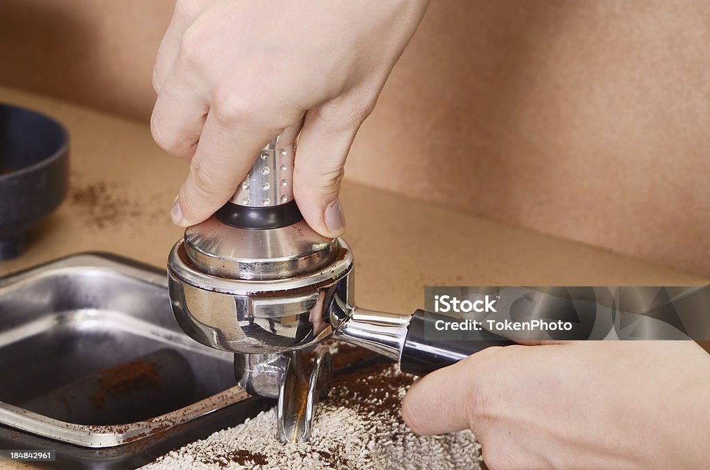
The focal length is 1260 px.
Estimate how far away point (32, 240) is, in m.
0.698
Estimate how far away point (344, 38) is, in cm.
44.4
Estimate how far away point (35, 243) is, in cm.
69.5
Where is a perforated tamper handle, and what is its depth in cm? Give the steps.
Pixel: (266, 188)
Opposite edges: (246, 227), (299, 123)
Span in the image = √((299 - 246)² + (227 - 123)²) = 117 px
Actual span ≈ 4.3 cm
Distance = focal length × actual span / span in the image = 1260 × 4.3 / 117 = 46.3 cm
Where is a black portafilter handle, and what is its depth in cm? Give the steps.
Pixel: (441, 348)
Opposite edges: (403, 349), (514, 342)
Span in the image = √((514 - 403)² + (349 - 342)²) = 111 px
Actual span ≈ 4.3 cm
Distance = focal length × actual span / span in the image = 1260 × 4.3 / 111 = 48.8 cm
